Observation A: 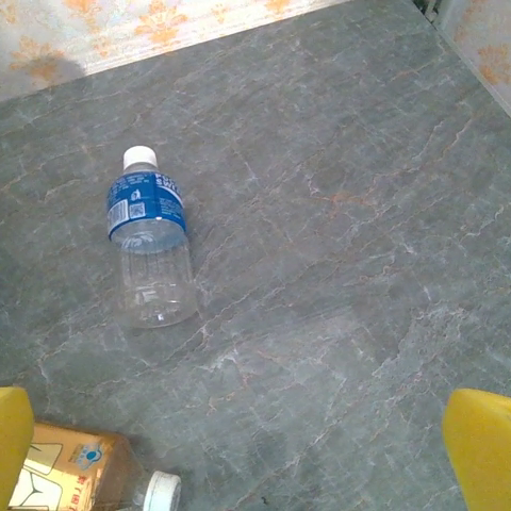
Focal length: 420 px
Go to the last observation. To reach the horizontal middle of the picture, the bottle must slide right.
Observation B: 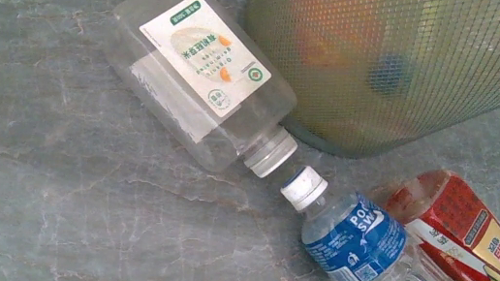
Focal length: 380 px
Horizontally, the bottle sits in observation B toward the right.
